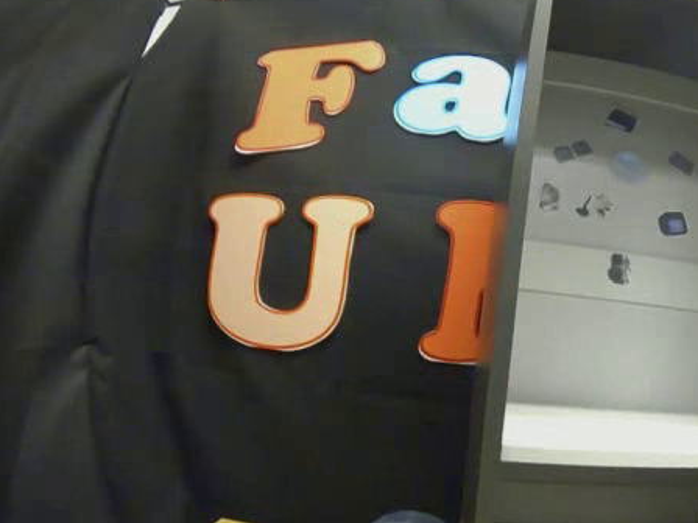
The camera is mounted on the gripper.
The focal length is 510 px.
Estimate how far pixel (585, 49) lies from pixel (391, 181) in the physical scene. Answer: 0.435 m
Which one is more distant from the lens: pixel (206, 442) or pixel (585, 49)? Answer: pixel (206, 442)
What distance is pixel (331, 120) from the camera at? Answer: 1.006 m
From the camera's point of view, is pixel (652, 266) or pixel (324, 8) farther away? Answer: pixel (324, 8)
Pixel (289, 509) is how far from the camera? Answer: 0.879 m
